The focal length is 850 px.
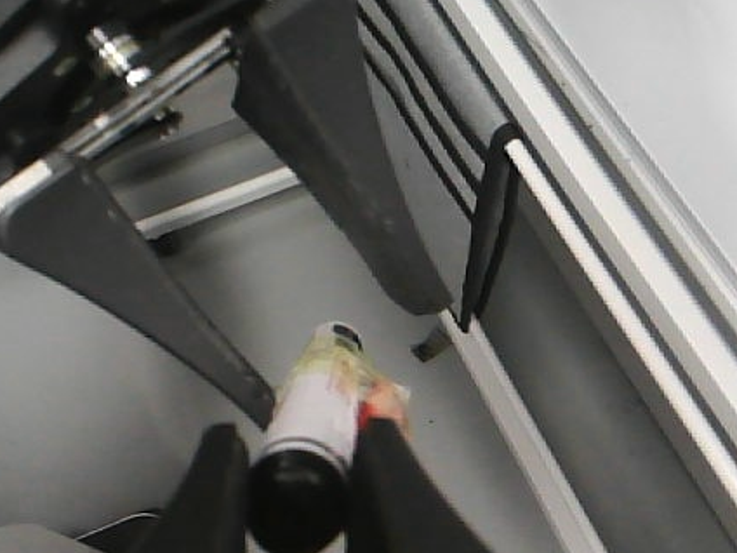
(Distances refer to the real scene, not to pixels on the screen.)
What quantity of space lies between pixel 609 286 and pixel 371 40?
303mm

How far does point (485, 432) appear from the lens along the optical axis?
3.954ft

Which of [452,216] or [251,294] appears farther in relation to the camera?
[251,294]

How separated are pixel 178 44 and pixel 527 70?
0.315 m

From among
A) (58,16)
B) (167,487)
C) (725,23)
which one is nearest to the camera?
(58,16)

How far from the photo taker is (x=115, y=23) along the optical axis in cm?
15.7

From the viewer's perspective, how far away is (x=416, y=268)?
0.182 metres

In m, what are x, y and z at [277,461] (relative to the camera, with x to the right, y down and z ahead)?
(-0.011, 0.022, 0.101)

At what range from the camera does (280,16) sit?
16.1 centimetres

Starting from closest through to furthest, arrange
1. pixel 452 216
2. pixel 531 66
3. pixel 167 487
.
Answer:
pixel 531 66, pixel 452 216, pixel 167 487

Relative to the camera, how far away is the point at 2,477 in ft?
3.852

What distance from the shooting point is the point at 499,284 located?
0.653 m

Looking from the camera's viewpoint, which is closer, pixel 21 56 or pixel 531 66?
pixel 21 56

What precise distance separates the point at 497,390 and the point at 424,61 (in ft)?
0.996

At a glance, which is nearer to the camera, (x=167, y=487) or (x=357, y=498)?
(x=357, y=498)

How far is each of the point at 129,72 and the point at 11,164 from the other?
0.093 ft

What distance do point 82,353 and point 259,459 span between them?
123.0 cm

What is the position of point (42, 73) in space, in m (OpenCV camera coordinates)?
(-0.058, -0.036, 0.149)

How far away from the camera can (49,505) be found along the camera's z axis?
1154 mm

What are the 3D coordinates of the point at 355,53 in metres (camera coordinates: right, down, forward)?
(-0.003, -0.045, 0.170)

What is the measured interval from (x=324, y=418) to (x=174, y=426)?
44.82 inches

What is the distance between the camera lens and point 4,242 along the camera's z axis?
147 millimetres

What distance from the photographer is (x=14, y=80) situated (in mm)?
146
